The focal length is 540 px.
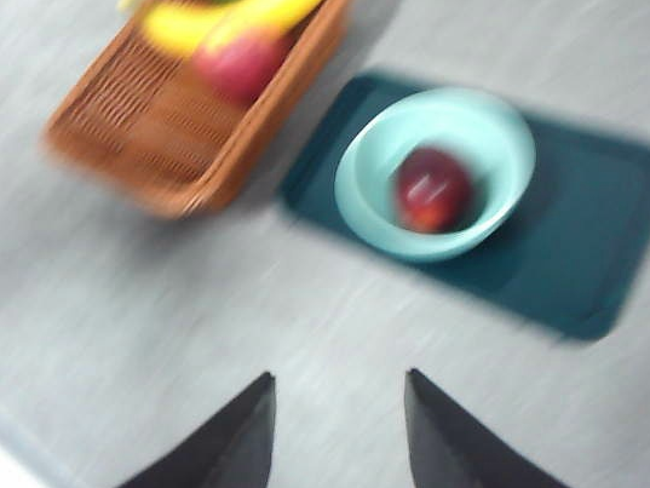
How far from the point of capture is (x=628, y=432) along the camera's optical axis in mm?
314

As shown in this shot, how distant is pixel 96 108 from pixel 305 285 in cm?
26.6

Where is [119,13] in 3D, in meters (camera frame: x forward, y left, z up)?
(0.638, 0.234, 0.262)

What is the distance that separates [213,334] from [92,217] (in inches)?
7.18

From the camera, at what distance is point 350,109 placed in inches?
18.86

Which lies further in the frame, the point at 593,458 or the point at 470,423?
the point at 593,458

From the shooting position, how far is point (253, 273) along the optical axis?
0.43m

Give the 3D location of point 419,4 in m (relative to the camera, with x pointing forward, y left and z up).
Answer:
(0.517, -0.089, 0.225)

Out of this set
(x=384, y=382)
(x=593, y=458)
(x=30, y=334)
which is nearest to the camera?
(x=593, y=458)

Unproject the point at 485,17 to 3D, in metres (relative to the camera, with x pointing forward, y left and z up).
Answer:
(0.488, -0.143, 0.201)

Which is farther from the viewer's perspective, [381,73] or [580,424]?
[381,73]

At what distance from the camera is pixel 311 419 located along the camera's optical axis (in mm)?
369

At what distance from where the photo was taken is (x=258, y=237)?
44.9 centimetres

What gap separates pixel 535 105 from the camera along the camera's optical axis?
17.07 inches

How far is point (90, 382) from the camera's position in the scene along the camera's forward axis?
1.415 ft

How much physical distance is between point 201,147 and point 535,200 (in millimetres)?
290

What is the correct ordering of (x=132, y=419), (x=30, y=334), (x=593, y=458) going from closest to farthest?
(x=593, y=458) → (x=132, y=419) → (x=30, y=334)

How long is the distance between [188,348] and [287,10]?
0.29 m

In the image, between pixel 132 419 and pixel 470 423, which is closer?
pixel 470 423

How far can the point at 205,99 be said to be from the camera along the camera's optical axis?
20.66 inches

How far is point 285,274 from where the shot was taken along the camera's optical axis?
427 mm

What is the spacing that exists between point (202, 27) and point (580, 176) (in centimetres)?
33.9

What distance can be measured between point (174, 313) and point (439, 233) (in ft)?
0.71
